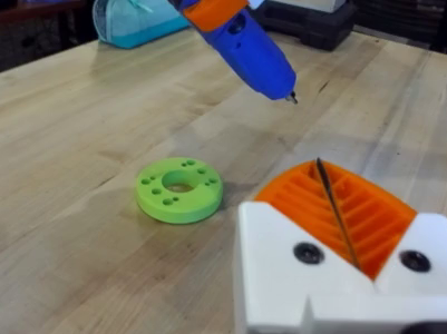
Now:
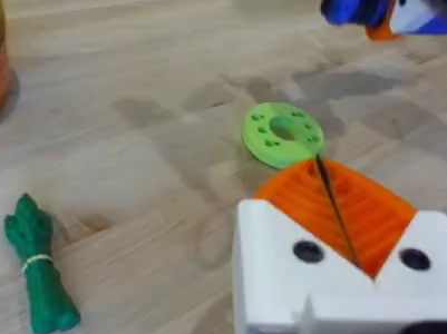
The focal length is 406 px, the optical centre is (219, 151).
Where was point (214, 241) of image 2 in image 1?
[140, 328]
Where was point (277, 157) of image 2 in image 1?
[181, 213]
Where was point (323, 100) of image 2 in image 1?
[209, 142]
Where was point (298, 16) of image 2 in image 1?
[160, 73]
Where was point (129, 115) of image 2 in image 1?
[6, 227]
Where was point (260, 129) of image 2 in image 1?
[154, 191]
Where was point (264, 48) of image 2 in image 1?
[137, 112]
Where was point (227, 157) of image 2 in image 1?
[130, 232]
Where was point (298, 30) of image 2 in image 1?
[165, 86]
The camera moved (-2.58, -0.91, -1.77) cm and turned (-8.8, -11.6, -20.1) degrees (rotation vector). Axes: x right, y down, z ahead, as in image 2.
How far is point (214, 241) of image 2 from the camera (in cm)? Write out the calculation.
In image 1: (140, 328)
Lens distortion: small
Without the rotation = (140, 328) rotated by (8.8, 11.6, 20.1) degrees = (182, 234)
Shift in x = 182 − 214 = -32 px
Pixels from centre = 182 − 219 = -37 px
Depth = (focal length × move right − pixels from centre × move ahead) / shift = (406 × (-2.58) − (-37) × (-1.77)) / (-32) = (-1047.48 − 65.49) / (-32) = -1112.97 / (-32) = 34.8 cm
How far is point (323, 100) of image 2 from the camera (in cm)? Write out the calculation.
In image 1: (209, 142)
Lens distortion: small
Without the rotation = (209, 142) rotated by (8.8, 11.6, 20.1) degrees = (306, 91)
Shift in x = 306 − 323 = -17 px
Pixels from centre = 306 − 219 = 87 px
Depth = (focal length × move right − pixels from centre × move ahead) / shift = (406 × (-2.58) − 87 × (-1.77)) / (-17) = (-1047.48 − (-153.99)) / (-17) = -893.49 / (-17) = 52.6 cm
